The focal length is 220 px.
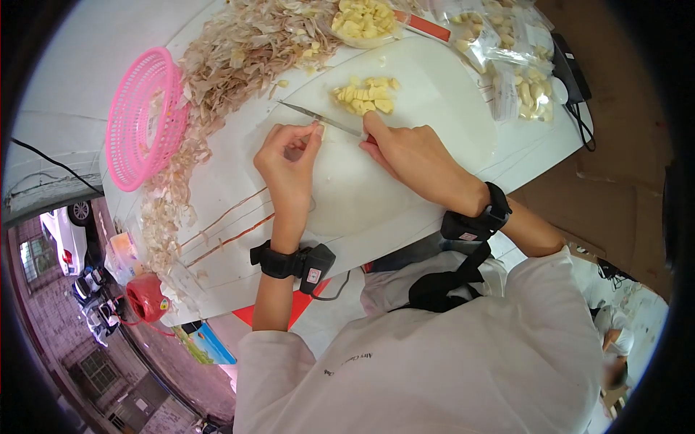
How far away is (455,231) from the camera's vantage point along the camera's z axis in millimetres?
251

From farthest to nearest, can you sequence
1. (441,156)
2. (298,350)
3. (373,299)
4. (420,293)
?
(373,299)
(420,293)
(298,350)
(441,156)

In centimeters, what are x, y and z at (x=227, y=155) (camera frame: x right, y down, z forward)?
(-17.5, -9.3, 29.7)

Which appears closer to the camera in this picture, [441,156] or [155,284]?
[441,156]

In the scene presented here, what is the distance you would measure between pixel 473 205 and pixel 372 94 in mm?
176

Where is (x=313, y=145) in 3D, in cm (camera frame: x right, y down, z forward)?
(-3.2, -8.3, 24.8)

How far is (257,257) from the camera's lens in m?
0.258

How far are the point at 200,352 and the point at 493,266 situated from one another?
4.360 ft

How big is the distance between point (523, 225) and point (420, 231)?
0.474 ft

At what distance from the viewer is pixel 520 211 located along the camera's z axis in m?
0.209

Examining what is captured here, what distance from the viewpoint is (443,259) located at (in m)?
0.401

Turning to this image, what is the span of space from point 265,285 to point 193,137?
263mm

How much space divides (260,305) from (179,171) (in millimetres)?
269

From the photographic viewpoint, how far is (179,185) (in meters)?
0.313

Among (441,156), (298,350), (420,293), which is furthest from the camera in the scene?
(420,293)

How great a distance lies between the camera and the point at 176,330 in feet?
2.715

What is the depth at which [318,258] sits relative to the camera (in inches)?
10.57

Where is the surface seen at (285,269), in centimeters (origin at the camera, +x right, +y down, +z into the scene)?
(-7.0, 6.5, 26.6)

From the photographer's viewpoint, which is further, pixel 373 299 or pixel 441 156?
pixel 373 299

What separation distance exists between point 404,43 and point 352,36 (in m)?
0.083

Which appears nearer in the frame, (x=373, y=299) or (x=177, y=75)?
(x=177, y=75)

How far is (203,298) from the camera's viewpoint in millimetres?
352

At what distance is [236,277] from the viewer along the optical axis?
0.343m
